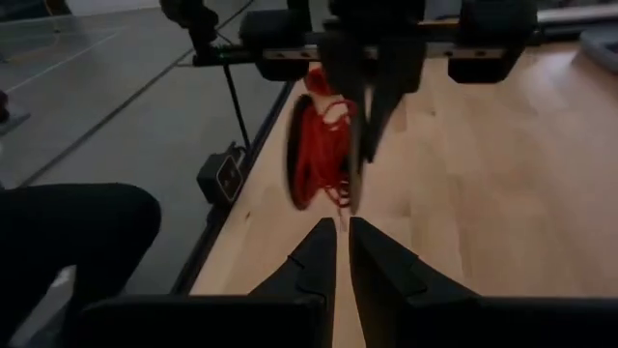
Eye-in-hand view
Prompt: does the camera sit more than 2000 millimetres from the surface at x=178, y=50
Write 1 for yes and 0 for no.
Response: 1

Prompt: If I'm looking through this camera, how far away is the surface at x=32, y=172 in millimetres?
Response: 2043 millimetres

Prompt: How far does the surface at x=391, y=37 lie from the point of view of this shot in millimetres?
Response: 196 millimetres

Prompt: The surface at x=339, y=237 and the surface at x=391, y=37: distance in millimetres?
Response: 158 millimetres

